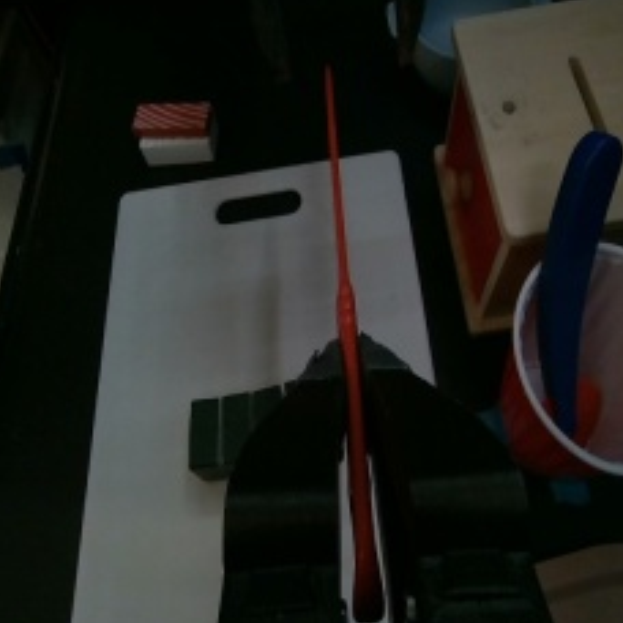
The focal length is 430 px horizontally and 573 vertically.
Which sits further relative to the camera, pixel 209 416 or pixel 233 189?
pixel 233 189

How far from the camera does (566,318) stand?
0.238 meters

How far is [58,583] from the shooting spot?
313mm

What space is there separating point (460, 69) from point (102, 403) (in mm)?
346

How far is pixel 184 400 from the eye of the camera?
13.83 inches

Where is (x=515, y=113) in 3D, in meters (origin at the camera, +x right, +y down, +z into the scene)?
(0.137, -0.100, 0.281)

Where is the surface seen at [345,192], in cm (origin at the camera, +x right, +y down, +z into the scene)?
(3.3, -8.5, 40.8)

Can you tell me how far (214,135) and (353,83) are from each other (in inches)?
6.11

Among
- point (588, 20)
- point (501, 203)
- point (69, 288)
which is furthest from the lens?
point (69, 288)

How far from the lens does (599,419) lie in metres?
0.281

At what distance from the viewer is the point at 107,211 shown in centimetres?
43.4

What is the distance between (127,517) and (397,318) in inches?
9.40

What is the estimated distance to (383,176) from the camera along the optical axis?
1.349 ft

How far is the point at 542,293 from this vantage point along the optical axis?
9.30 inches

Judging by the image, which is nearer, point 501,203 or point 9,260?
point 501,203

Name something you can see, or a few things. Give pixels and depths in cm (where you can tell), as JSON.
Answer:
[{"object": "blue knife", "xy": [580, 222], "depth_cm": 21.3}, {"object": "blade", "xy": [342, 291]}, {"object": "roll", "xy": [222, 433], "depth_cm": 30.8}]

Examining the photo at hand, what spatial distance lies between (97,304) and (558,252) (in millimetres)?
371

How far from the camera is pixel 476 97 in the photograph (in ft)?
0.949
